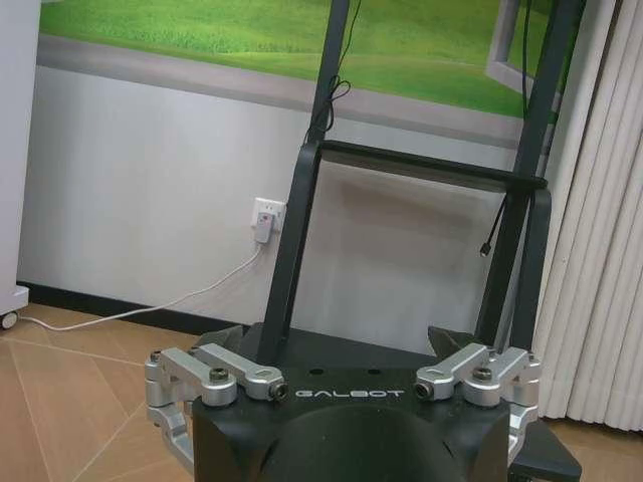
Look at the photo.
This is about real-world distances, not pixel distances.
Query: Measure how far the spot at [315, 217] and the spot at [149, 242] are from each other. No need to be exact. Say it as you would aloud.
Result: Four hundred ninety-one millimetres.
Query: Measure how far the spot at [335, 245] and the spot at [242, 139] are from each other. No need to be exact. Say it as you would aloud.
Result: Three hundred ninety-five millimetres.
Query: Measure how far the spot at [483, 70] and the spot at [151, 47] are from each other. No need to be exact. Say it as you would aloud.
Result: Nine hundred six millimetres.
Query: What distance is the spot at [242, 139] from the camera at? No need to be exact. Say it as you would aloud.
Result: One thousand ninety-five millimetres.
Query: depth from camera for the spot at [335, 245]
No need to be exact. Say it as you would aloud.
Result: One thousand one hundred twenty-six millimetres.
